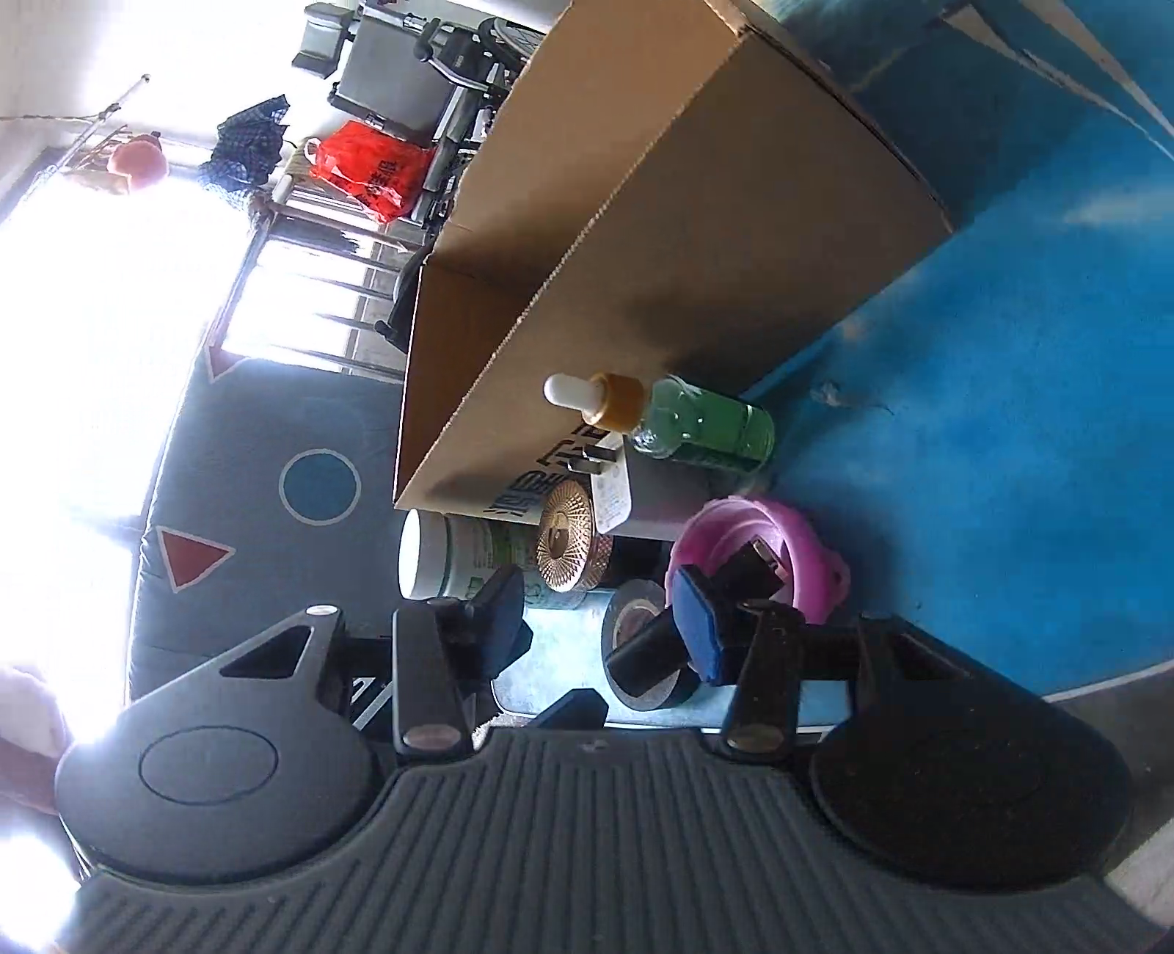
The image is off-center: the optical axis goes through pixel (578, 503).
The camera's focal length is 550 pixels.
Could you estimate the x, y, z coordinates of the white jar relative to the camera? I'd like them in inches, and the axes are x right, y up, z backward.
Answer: (-3.2, -2.3, -11.3)
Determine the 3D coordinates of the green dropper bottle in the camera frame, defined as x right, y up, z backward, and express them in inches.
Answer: (1.3, 0.4, -8.0)
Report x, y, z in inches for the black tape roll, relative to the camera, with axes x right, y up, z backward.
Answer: (0.8, -3.0, -10.4)
